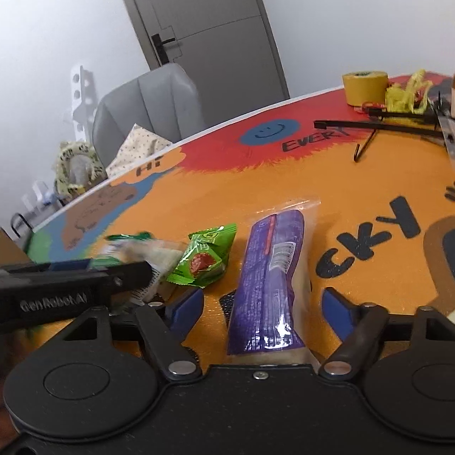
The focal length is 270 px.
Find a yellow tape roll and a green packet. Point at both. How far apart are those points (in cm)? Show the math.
Yellow tape roll: at (364, 85), depth ≈ 36.1 cm
Green packet: at (203, 263), depth ≈ 19.1 cm
Difference across the image ≈ 33.2 cm
Depth difference = 36.1 − 19.1 = 17.0 cm
Straight-line distance = √(difference across the image² + depth difference²) = √(33.2² + 17.0²) = 37.3 cm
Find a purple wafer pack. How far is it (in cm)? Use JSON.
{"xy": [262, 315], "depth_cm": 12.4}
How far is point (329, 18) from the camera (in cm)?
88.8
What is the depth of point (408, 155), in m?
0.257
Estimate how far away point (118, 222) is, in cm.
32.8
